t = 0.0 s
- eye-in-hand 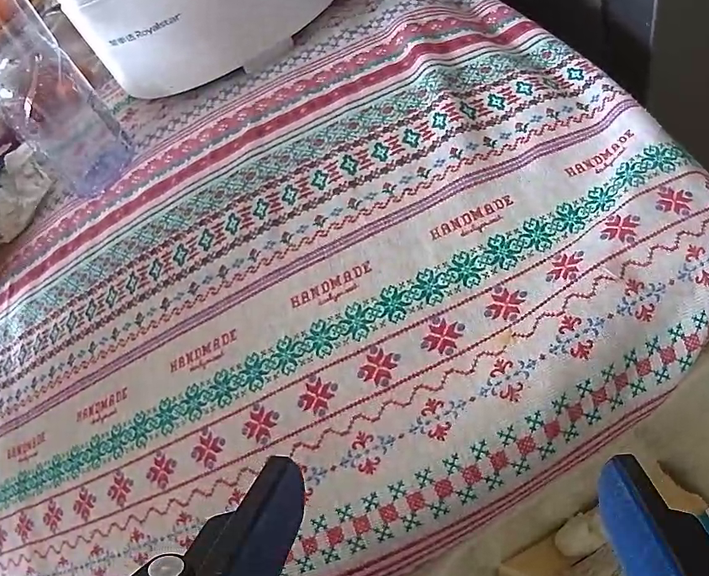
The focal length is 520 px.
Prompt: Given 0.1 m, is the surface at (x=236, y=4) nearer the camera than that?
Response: nope

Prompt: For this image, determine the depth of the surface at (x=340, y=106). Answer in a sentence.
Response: In this image, the depth of the surface at (x=340, y=106) is roughly 0.303 m.

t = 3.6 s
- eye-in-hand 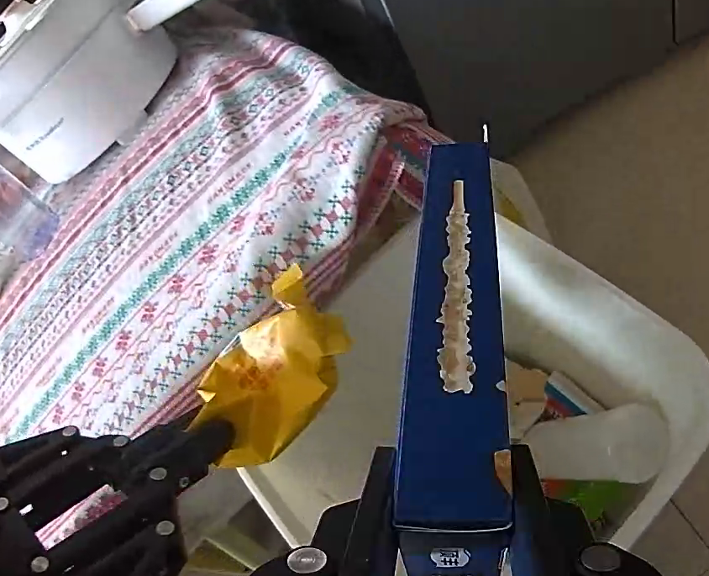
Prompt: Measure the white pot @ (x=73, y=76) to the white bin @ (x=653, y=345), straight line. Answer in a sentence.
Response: Taking depth into account, the white pot @ (x=73, y=76) and the white bin @ (x=653, y=345) are 0.525 m apart.

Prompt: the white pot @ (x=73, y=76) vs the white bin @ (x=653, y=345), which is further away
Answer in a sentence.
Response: For the white pot @ (x=73, y=76) versus the white bin @ (x=653, y=345), the deeper object is the white pot.

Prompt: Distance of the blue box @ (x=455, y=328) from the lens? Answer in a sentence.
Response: The distance from the camera to the blue box @ (x=455, y=328) is 0.125 m.

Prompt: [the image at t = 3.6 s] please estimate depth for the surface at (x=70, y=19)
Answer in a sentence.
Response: In camera coordinates, the surface at (x=70, y=19) has a depth of 0.388 m.

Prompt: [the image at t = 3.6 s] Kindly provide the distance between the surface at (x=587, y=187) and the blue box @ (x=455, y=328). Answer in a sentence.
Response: Between the surface at (x=587, y=187) and the blue box @ (x=455, y=328), the distance is 0.555 m.

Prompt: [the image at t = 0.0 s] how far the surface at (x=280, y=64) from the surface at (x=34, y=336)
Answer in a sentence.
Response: In the real scene, the surface at (x=280, y=64) and the surface at (x=34, y=336) are separated by 0.253 m, point to point.

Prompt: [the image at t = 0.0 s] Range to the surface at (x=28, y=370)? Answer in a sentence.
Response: The estimated depth of the surface at (x=28, y=370) from the camera is 0.287 m.

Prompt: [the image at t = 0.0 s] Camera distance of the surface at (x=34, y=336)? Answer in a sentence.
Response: From the look of it, the surface at (x=34, y=336) is 0.300 m from the camera.

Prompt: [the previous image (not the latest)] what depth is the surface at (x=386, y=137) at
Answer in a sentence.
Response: Looking through the camera, the surface at (x=386, y=137) is about 0.276 m away.

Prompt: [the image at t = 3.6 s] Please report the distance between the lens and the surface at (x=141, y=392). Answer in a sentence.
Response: The camera sees the surface at (x=141, y=392) at a depth of 0.295 m.

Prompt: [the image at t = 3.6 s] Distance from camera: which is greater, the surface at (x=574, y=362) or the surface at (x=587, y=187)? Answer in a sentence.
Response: Of the surface at (x=574, y=362) and the surface at (x=587, y=187), the more remote from the camera is the surface at (x=587, y=187).

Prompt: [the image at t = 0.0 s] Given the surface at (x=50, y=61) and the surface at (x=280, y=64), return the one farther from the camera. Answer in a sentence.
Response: As for the surface at (x=50, y=61) and the surface at (x=280, y=64), the farther away is the surface at (x=280, y=64).

